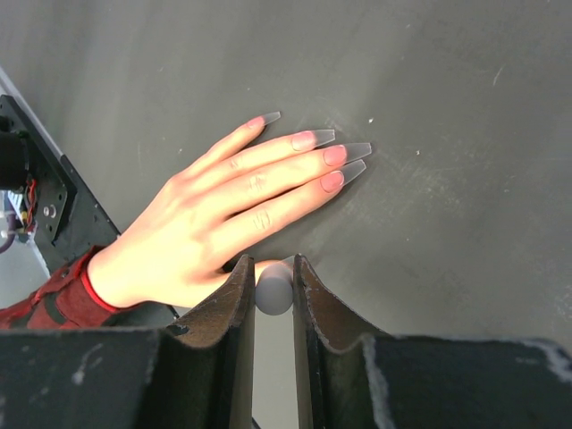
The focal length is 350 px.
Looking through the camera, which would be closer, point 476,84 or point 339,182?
point 476,84

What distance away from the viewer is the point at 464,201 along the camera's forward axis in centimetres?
15.0

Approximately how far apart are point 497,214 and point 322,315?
0.100 meters

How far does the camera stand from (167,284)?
217 mm

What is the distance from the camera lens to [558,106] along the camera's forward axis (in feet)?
0.427

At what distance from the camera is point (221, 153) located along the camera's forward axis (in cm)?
20.9

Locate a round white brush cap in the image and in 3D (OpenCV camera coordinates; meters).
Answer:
(273, 293), at (-0.005, 0.029, 0.134)

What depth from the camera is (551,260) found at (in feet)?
0.439

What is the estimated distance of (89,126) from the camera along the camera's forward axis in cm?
32.2

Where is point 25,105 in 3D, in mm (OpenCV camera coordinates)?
(-301, -129, 400)

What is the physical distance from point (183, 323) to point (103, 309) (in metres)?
0.204

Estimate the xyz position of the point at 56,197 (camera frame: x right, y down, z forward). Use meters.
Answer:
(-0.229, -0.020, 0.347)

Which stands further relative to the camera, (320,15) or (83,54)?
(83,54)

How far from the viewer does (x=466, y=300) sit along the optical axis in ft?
0.497

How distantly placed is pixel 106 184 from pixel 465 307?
294mm

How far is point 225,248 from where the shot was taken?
194 millimetres

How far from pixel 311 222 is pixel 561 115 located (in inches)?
4.61

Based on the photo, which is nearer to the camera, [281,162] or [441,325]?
[441,325]
